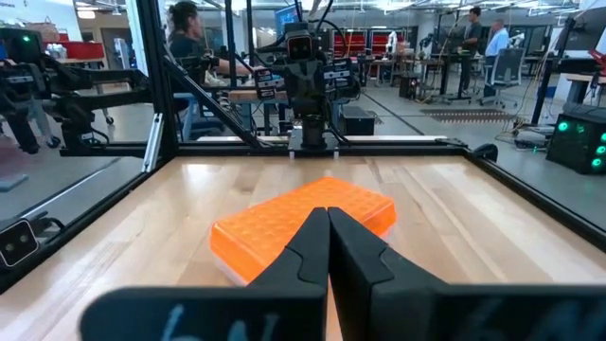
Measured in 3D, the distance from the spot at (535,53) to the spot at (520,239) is 6155mm.
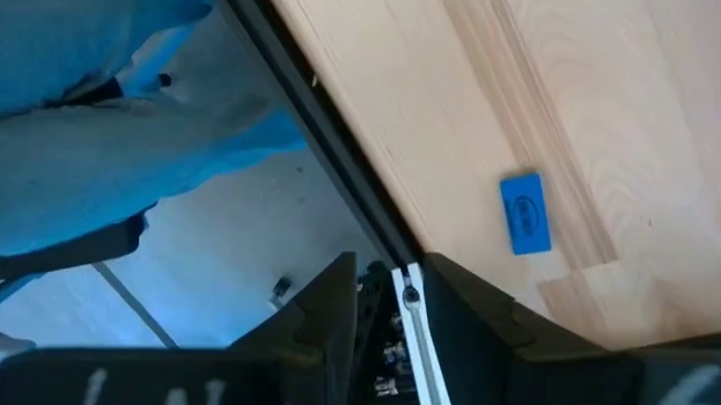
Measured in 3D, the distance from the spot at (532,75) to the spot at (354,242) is 933mm.
